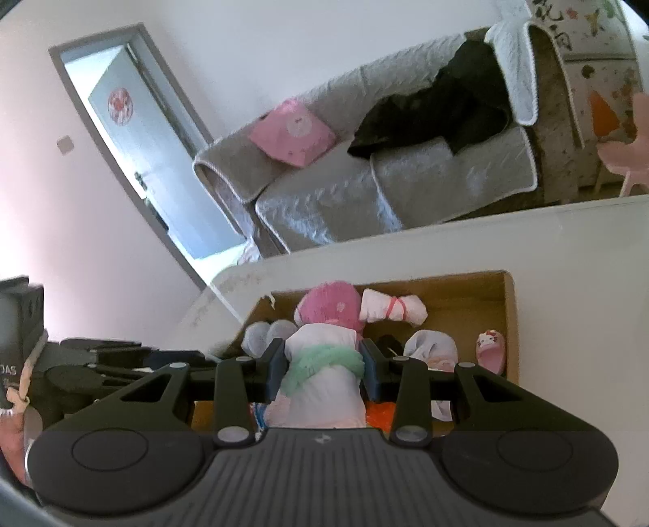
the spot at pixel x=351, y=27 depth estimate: 1182 mm
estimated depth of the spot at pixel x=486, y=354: 218 mm
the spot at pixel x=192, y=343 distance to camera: 506 mm
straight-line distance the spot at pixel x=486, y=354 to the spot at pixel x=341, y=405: 171 mm
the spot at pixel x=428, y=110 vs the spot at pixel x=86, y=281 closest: the spot at pixel x=428, y=110
